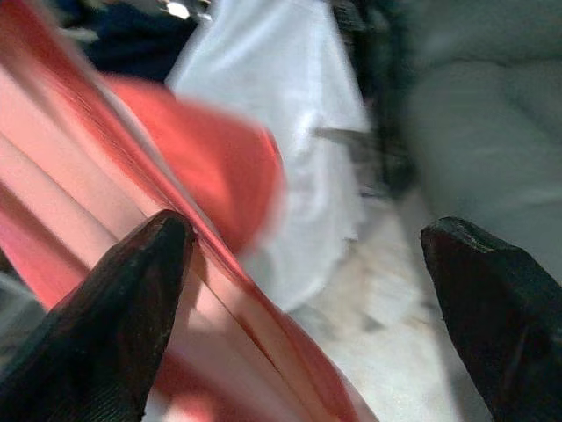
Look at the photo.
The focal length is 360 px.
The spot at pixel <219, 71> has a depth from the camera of 626 millimetres.
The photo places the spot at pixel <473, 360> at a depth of 78 millimetres.
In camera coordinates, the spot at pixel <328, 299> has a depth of 969 millimetres.
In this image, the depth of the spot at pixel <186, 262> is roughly 92 millimetres.
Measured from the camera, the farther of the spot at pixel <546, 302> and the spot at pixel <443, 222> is the spot at pixel <443, 222>.
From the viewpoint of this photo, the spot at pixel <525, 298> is 63 millimetres away.
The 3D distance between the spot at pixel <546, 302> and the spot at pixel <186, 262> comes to 77 millimetres.
